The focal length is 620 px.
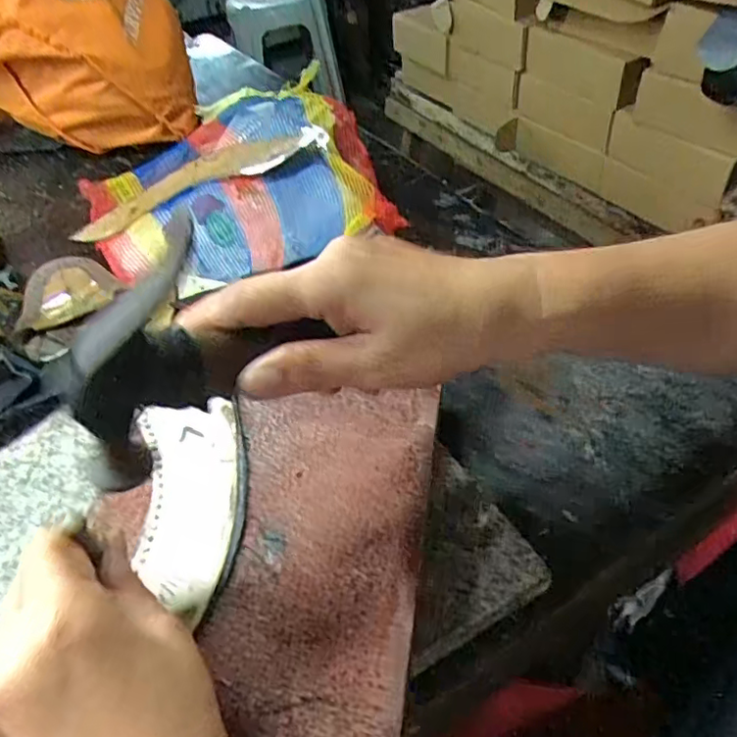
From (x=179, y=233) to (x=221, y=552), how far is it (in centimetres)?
32.1

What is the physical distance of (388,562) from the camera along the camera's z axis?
294mm

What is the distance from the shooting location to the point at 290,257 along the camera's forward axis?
1.650 feet

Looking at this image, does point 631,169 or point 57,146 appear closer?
point 57,146

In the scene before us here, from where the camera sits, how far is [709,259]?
10.84 inches

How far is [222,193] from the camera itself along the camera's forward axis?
0.534m

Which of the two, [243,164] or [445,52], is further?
[445,52]

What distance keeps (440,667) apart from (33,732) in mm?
179

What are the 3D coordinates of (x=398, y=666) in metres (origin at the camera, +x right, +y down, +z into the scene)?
(0.013, 0.126, 0.260)

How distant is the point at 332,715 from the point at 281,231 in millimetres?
369

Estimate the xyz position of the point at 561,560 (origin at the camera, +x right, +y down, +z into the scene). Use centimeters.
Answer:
(10.7, 10.6, 34.1)

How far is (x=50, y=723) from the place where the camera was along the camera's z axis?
187 millimetres

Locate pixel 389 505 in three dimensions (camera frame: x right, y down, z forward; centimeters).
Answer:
(1.1, 7.0, 31.4)

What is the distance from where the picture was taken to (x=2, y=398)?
41.3 cm

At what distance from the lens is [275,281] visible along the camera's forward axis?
23.9 centimetres

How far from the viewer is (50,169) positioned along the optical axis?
2.391 ft

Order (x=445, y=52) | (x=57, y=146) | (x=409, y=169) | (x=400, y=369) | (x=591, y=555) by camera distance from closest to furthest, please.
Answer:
(x=400, y=369) < (x=591, y=555) < (x=409, y=169) < (x=57, y=146) < (x=445, y=52)

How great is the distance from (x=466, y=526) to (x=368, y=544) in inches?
2.25

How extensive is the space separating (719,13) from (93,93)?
0.710m

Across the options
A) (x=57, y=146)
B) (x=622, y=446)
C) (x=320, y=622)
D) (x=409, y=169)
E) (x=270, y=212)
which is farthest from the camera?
(x=57, y=146)

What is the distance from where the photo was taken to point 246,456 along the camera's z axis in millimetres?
343

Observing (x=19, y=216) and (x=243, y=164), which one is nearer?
(x=243, y=164)

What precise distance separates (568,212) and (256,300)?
984 millimetres
